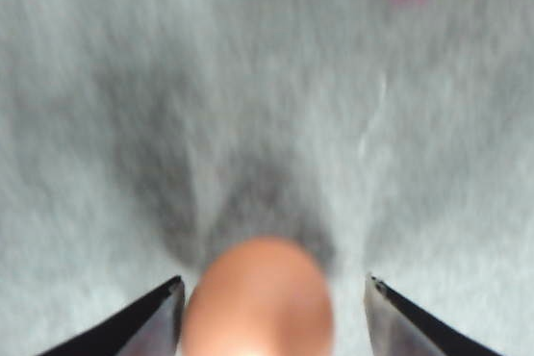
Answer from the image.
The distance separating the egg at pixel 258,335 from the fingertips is 3.2 cm.
